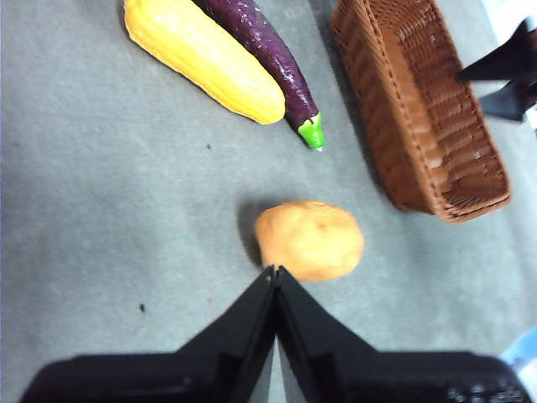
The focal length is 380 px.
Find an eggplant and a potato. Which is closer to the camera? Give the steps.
Eggplant: pixel (267, 57), depth ≈ 31.0 cm
Potato: pixel (310, 240), depth ≈ 24.4 cm
Comparison: 24.4 < 31.0
Closer: potato
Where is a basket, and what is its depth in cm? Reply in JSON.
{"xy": [417, 110], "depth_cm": 51.4}
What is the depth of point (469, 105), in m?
0.494
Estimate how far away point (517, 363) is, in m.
0.465
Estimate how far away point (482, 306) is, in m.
0.453
